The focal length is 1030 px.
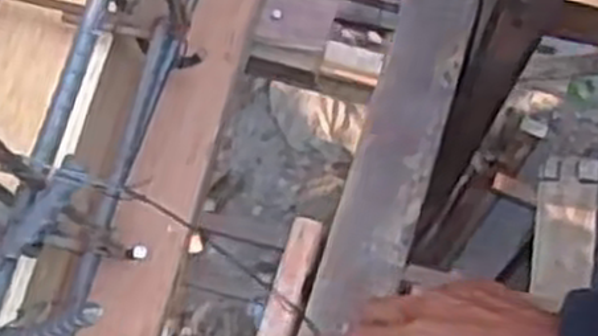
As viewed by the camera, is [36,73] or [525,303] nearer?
[525,303]

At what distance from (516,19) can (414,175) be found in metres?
0.12

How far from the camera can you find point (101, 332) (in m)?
0.73

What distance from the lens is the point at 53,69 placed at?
0.71m

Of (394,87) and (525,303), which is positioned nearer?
(525,303)

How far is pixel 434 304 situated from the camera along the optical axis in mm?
567

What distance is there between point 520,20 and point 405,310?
19.6 cm

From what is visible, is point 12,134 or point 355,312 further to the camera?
point 12,134

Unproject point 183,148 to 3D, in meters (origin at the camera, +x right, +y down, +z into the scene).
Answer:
(-0.089, -0.015, 0.798)

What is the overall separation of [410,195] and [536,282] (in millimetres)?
1646

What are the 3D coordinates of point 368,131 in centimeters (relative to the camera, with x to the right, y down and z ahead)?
(4.6, -2.4, 68.8)

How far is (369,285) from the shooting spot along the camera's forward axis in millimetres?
653

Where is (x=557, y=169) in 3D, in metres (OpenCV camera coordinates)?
(0.588, 0.005, 2.352)

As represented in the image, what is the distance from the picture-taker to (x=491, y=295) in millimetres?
564

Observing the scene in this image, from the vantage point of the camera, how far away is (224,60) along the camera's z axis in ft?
2.66

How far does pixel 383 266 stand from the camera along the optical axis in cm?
65.7

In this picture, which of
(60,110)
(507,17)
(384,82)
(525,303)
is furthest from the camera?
(384,82)

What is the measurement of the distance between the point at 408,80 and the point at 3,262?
1.117 feet

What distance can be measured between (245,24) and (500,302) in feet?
1.20

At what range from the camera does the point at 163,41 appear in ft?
2.15

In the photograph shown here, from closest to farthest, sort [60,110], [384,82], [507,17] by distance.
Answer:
[60,110]
[507,17]
[384,82]

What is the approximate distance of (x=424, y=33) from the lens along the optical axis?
71.7cm

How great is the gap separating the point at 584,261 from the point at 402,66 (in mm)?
1603
